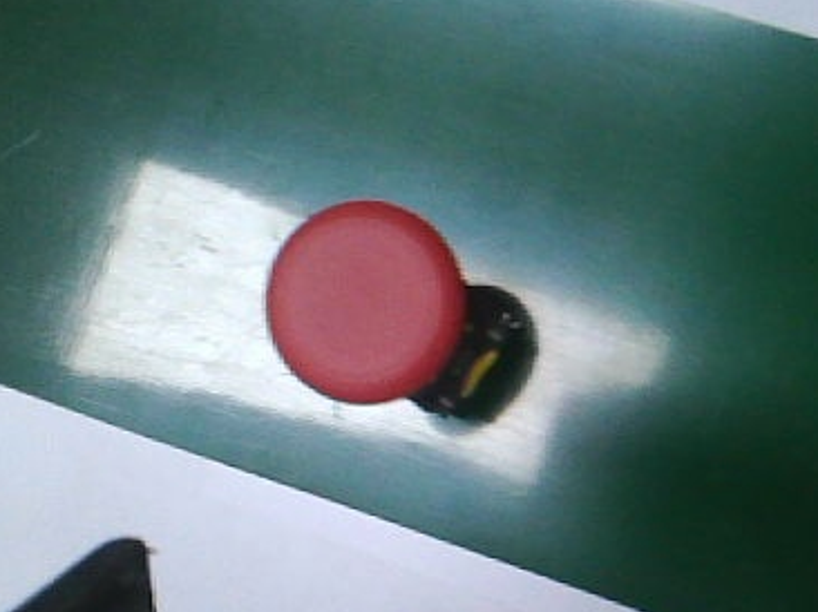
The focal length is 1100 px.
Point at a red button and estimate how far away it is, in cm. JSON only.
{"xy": [365, 282], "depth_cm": 14.2}
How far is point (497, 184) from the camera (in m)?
0.275
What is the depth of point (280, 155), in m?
0.282
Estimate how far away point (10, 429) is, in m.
0.360
